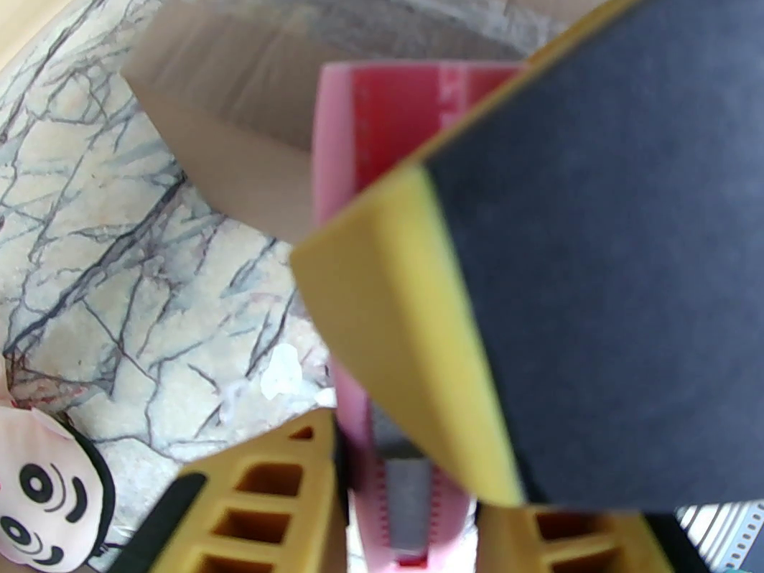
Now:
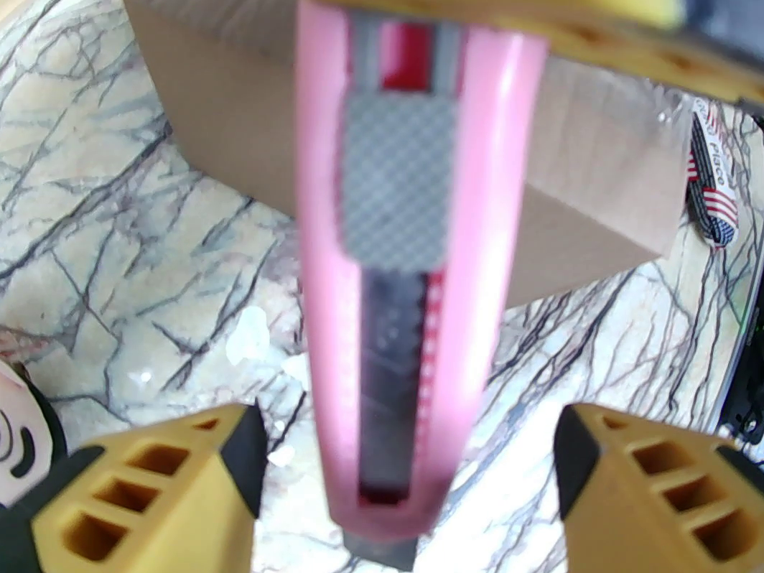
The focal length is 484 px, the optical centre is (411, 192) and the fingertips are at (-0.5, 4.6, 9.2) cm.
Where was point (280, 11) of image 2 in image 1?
[286, 89]
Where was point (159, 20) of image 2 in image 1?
[163, 100]
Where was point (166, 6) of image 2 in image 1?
[169, 87]
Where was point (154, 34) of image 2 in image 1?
[159, 110]
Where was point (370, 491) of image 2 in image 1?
[400, 560]
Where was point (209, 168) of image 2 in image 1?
[230, 211]
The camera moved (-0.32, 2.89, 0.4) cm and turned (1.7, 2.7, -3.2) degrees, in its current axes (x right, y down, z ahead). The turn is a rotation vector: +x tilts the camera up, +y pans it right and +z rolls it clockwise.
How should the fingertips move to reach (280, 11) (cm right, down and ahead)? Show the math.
Same point in image 1: (286, 89)
Lens distortion: too large to triangulate
Depth by eye ≈ 15.1 cm
Right of the camera ≈ -4.5 cm
Down from the camera ≈ -6.2 cm
From the fingertips = (right, down, depth) − fingertips = (-4.5, -6.2, 15.1) − (-0.5, 4.6, 9.2) = (-4.0, -10.8, 5.9) cm
Would the fingertips close on that exact spot? no
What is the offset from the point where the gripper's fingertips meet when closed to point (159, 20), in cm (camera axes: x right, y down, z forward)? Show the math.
Same point in image 1: (163, 100)
Lens distortion: too large to triangulate
Depth by eye ≈ 14.9 cm
Right of the camera ≈ -9.2 cm
Down from the camera ≈ -6.3 cm
From the fingertips = (right, down, depth) − fingertips = (-9.2, -6.3, 14.9) − (-0.5, 4.6, 9.2) = (-8.7, -10.9, 5.7) cm
Would the fingertips close on that exact spot? no
